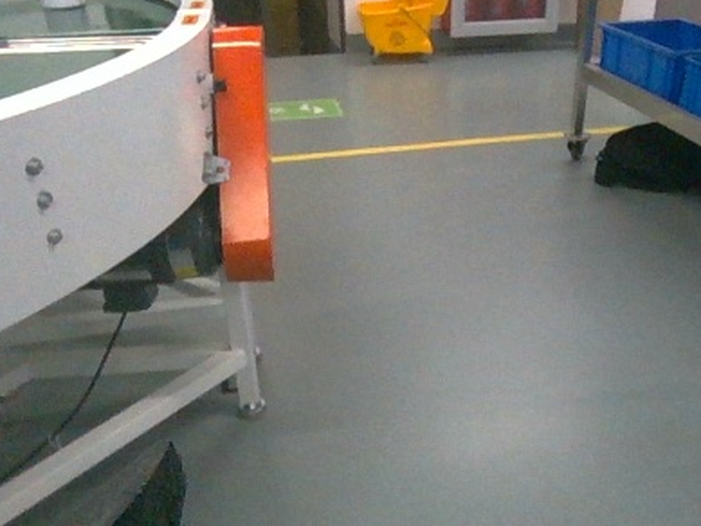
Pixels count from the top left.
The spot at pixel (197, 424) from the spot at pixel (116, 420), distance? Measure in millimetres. Just about 275 millimetres.
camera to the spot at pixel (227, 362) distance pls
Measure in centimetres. Approximately 152.4 centimetres.
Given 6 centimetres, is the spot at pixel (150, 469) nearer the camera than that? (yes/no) no
